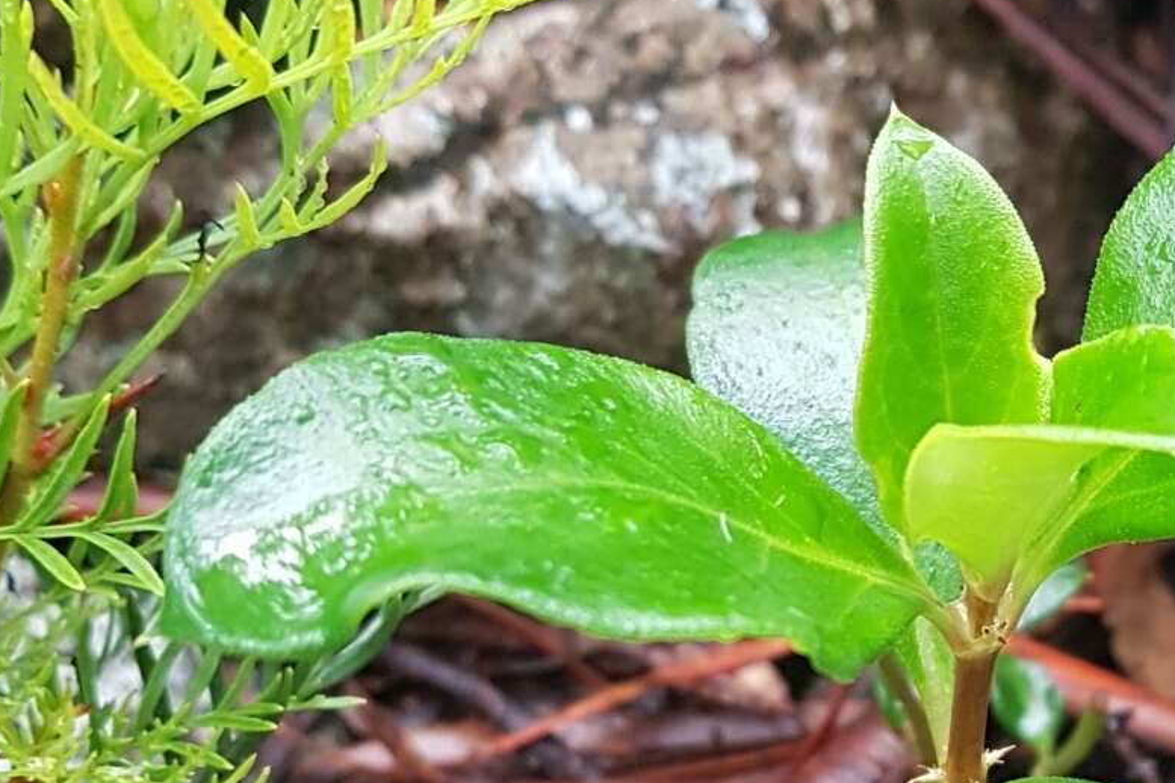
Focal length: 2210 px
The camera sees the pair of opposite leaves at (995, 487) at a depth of 6.7 inches.
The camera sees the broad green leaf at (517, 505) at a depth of 6.3 inches.
